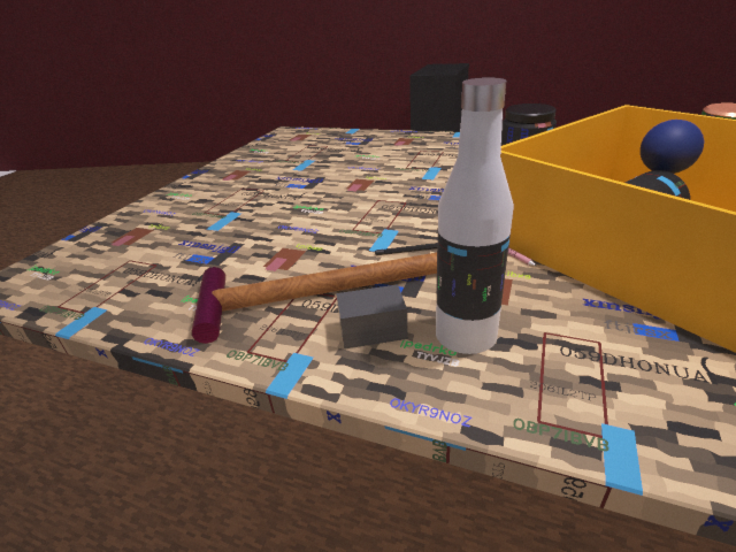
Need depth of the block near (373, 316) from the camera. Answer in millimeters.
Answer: roughly 407 millimetres
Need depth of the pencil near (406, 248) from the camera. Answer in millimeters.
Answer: roughly 568 millimetres
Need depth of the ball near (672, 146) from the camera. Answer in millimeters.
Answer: roughly 522 millimetres
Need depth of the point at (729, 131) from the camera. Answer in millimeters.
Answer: roughly 567 millimetres
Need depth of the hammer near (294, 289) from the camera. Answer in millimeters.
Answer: roughly 484 millimetres
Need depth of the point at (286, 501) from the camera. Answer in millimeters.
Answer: roughly 1119 millimetres
